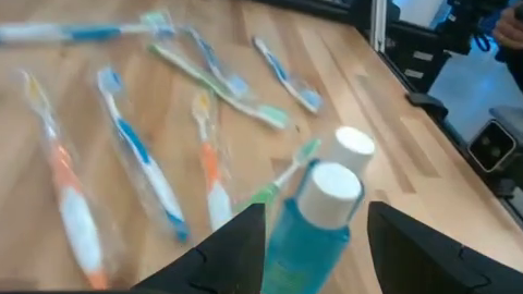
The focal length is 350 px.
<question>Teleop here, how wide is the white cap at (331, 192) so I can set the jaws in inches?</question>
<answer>0.9 in.</answer>
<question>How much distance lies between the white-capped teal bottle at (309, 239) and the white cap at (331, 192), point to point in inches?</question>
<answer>1.1 in.</answer>
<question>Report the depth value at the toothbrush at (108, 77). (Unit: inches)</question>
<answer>11.8 in.</answer>
